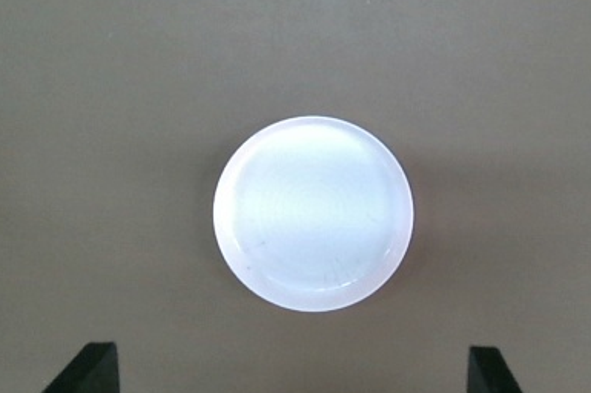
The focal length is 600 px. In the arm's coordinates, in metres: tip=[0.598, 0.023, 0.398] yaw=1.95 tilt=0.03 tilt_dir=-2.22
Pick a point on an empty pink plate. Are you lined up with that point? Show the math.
Empty pink plate: pixel (315, 211)
Where the gripper would land: (329, 170)
Error right in the picture ≈ -0.014 m
Error up in the picture ≈ -0.038 m
Picture right, in the arm's axes = (cos(yaw), sin(yaw)) = (cos(1.95), sin(1.95)) = (-0.370, 0.929)
Picture up, in the arm's axes = (-sin(yaw), cos(yaw)) = (-0.929, -0.370)
Move = error right × picture right + error up × picture up = -0.014 × (-0.370, 0.929) + (-0.038) × (-0.929, -0.370) = (0.040, 0.001) m
Target = tip + move = (0.598, 0.023) + (0.040, 0.001) = (0.638, 0.024) m
Distance to move = √(0.040² + 0.001²) = 0.040 m
Lined up (within 0.02 m)? 0.040 ≥ 0.02, so no
